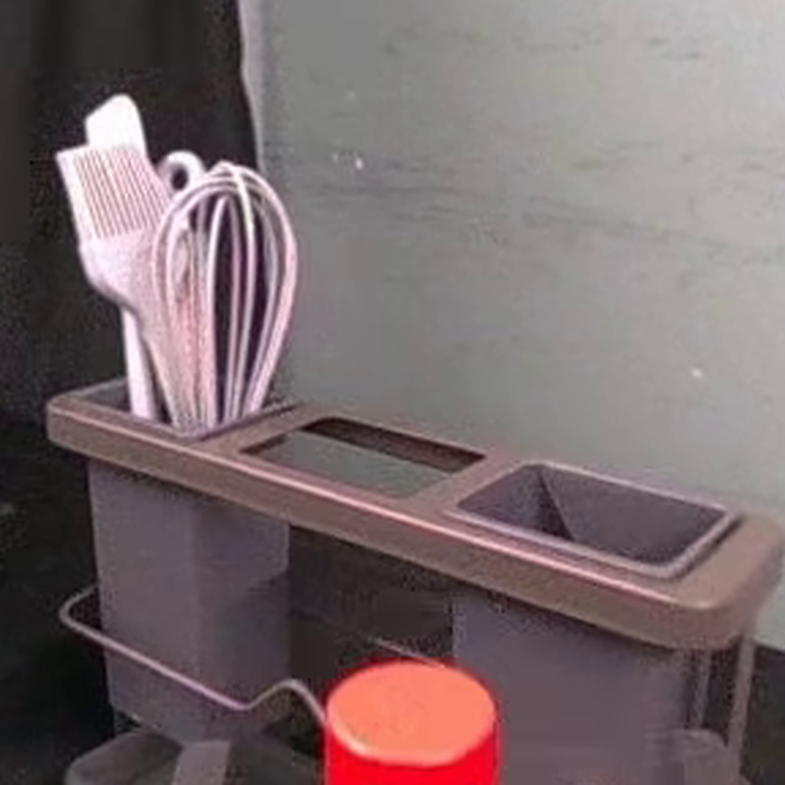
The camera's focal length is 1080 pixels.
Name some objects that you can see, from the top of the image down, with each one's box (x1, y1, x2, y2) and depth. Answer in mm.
gray utensil holder: [455, 461, 728, 575]; 303 mm
gray utensil holder: [90, 463, 289, 744]; 346 mm

